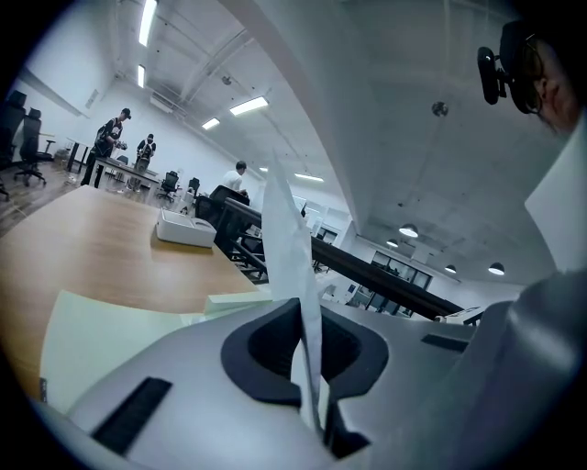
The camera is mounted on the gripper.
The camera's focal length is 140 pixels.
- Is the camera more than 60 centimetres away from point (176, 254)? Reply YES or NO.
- NO
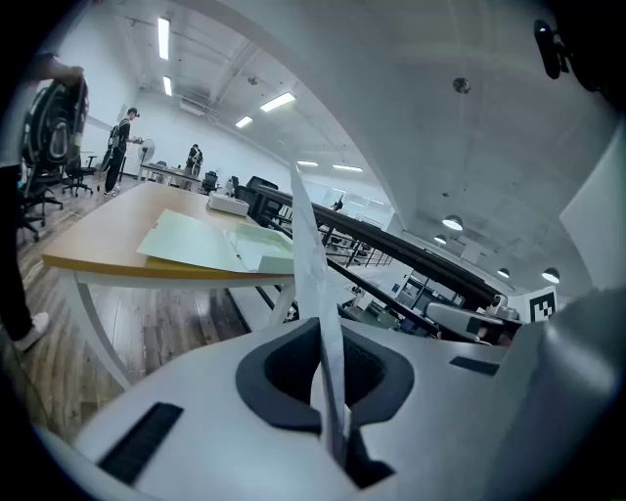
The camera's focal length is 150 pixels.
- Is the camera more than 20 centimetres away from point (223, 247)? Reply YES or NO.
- YES
